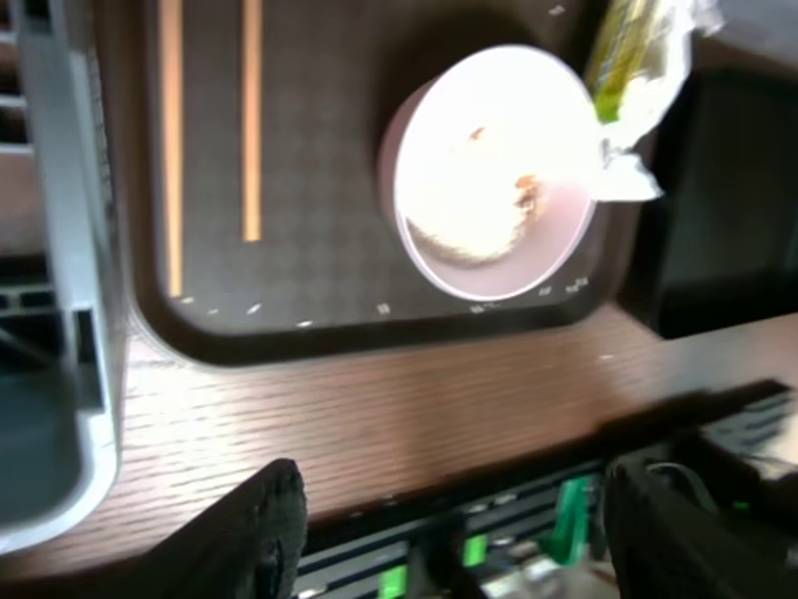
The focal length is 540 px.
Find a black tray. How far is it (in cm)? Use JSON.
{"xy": [738, 183], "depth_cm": 43.1}
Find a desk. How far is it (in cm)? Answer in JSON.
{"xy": [411, 400], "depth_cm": 33.4}
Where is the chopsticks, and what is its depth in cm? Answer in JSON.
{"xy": [172, 150], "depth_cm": 21.9}
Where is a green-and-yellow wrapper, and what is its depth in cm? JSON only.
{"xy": [635, 67], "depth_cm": 27.7}
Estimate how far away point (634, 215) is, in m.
0.377
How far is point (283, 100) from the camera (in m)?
0.237
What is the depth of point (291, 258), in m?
0.262
